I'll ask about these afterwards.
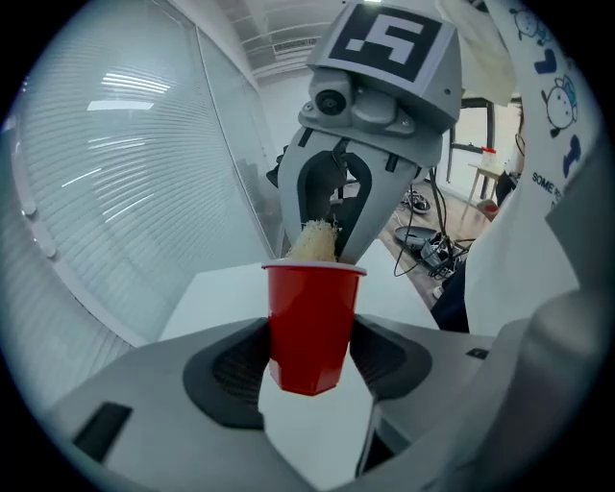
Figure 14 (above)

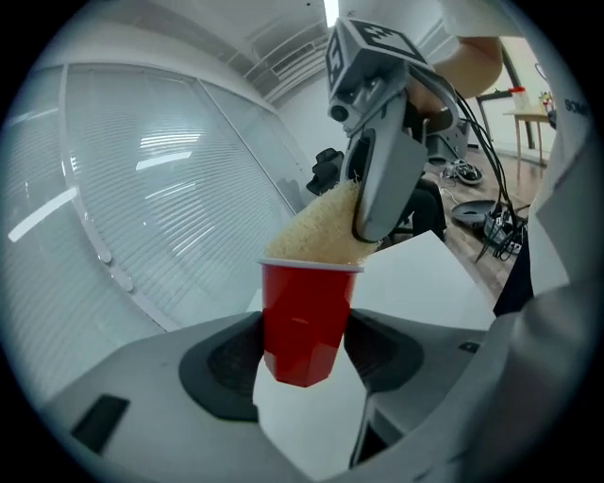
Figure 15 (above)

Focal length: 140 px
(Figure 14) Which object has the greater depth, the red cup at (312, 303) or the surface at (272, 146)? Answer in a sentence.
The surface at (272, 146) is the more distant one.
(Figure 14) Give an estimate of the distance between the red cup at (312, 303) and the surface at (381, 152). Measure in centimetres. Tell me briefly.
roughly 10.1 cm
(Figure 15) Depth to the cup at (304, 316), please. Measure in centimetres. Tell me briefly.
6.5 cm, roughly.
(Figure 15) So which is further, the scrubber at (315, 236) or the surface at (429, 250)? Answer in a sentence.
That would be the surface at (429, 250).
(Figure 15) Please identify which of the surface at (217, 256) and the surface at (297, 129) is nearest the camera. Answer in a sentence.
I'd say the surface at (217, 256).
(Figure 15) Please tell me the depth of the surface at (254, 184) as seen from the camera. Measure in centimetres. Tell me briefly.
Maybe 87.6 cm.
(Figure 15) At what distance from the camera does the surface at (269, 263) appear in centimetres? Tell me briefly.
Looks like 7.0 cm.
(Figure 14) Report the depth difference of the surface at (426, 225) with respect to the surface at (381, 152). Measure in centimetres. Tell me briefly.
154.9 cm behind.
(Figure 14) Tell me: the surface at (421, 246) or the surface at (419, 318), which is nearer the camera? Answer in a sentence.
It's the surface at (419, 318).
